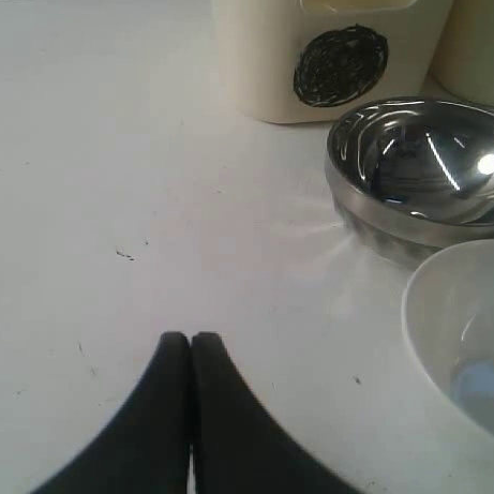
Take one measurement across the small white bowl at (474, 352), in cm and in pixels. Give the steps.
Real size ≈ 7.7 cm
Edges: (464, 243), (464, 413)
Size in the image = 413 - 243 = 170 px
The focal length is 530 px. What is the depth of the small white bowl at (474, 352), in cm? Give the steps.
Depth = focal length · real size / size in the image = 530 · 7.7 / 170 = 24.0 cm
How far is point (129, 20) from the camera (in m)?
0.61
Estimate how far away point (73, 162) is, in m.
0.39
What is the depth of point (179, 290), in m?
0.29
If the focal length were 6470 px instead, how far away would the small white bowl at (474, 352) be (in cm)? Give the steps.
Depth = focal length · real size / size in the image = 6470 · 7.7 / 170 = 293.1 cm
